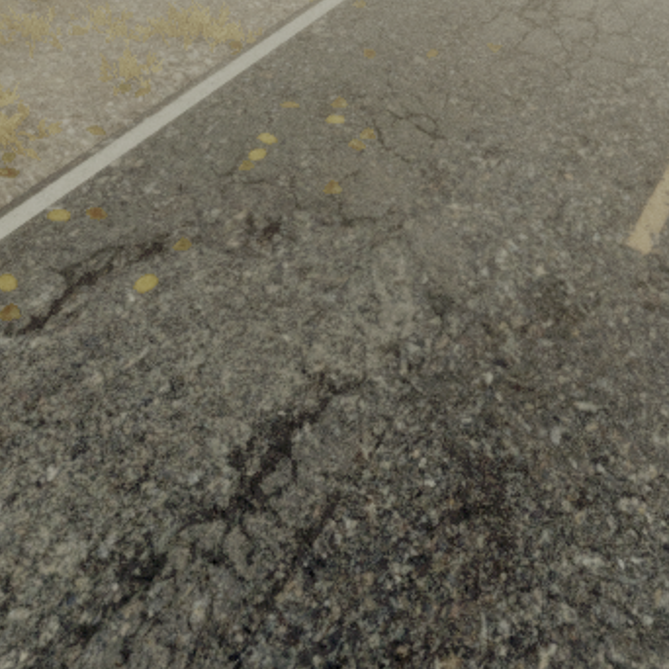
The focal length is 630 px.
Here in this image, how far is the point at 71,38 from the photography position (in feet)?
18.5

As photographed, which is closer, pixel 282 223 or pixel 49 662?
pixel 49 662

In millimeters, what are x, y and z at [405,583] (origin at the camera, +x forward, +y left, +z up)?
(3184, -354, -1246)

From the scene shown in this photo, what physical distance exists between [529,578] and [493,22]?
5331mm

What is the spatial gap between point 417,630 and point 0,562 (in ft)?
6.69

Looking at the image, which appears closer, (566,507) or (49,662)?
(49,662)

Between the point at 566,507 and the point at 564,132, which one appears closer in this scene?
the point at 566,507

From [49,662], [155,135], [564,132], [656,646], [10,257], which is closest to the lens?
[49,662]

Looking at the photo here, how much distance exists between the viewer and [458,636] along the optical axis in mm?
3086

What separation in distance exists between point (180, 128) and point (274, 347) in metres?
2.21

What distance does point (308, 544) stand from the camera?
127 inches

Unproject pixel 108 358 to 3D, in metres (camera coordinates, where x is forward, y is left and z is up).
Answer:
(3.69, 1.35, -0.14)

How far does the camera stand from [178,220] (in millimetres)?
4360

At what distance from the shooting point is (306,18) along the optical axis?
6.01 meters

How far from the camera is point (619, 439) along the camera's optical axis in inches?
150

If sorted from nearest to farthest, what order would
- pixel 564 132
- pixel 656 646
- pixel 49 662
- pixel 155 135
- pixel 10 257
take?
pixel 49 662 → pixel 656 646 → pixel 10 257 → pixel 155 135 → pixel 564 132

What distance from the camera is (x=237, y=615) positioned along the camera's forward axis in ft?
9.87

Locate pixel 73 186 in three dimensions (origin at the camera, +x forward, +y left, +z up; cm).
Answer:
(446, 190, 108)

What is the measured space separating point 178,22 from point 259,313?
11.7 ft

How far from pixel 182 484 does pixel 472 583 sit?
158 centimetres

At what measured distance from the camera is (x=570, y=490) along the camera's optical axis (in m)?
3.58

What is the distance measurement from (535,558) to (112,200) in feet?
11.7

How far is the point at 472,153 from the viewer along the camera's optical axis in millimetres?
5068
